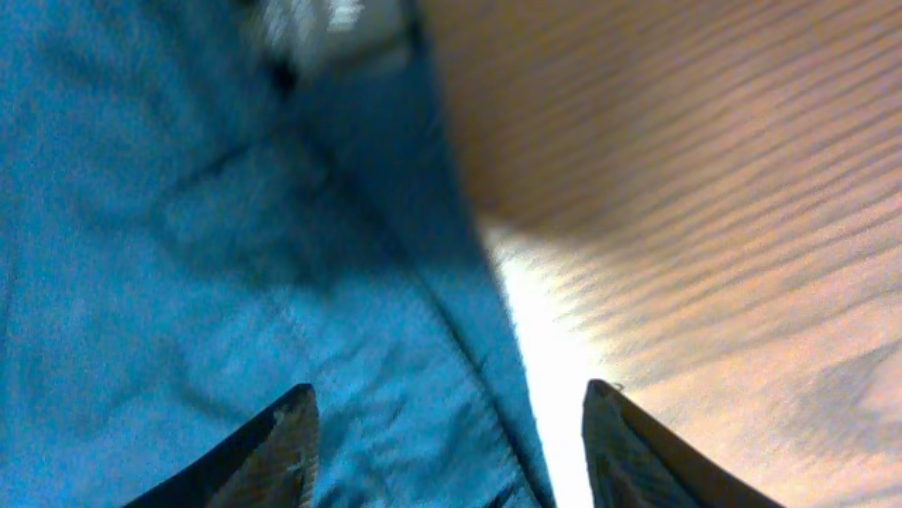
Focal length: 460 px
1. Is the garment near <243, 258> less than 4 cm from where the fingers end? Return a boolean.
false
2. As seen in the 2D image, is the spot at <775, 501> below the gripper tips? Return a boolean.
true
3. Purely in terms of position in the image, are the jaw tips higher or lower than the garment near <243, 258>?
lower
